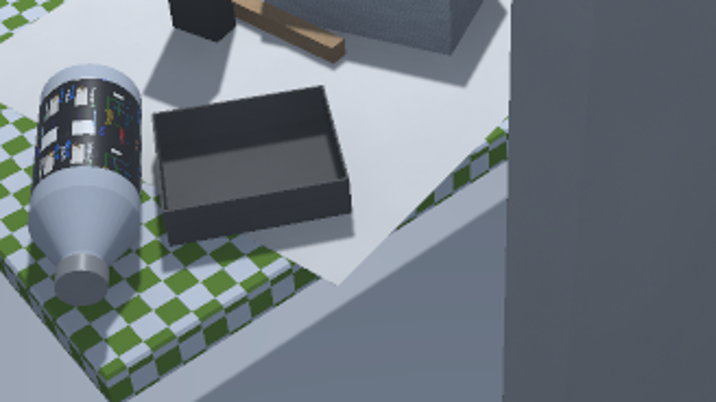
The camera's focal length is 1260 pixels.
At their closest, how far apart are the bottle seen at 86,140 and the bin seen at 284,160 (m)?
0.006

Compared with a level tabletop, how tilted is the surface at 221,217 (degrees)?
90

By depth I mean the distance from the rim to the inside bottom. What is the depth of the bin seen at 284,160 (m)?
0.029

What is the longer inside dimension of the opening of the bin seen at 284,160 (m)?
0.114

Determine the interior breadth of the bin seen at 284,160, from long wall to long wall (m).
0.094

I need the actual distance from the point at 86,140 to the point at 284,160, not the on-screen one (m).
0.137

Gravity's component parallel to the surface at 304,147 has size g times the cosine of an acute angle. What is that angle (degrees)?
90

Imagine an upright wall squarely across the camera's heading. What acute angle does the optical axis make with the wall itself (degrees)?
46

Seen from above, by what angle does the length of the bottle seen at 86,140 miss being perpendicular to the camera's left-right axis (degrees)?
4

